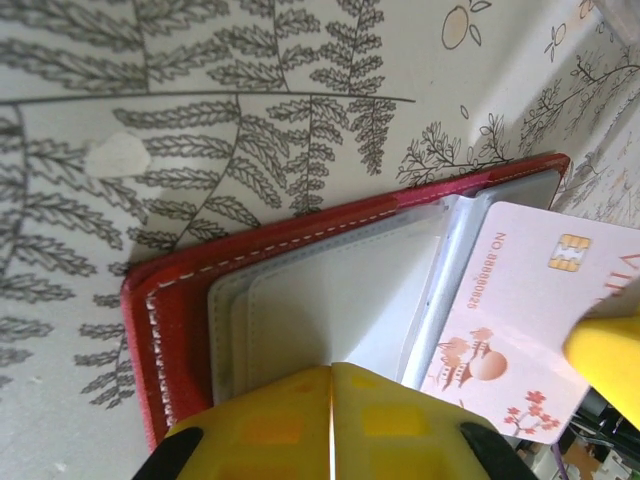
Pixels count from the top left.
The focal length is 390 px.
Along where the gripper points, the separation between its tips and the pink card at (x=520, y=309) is 3 cm.
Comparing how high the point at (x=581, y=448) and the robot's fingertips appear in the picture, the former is lower.
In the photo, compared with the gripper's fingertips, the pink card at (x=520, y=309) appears higher.
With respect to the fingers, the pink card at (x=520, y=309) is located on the right.
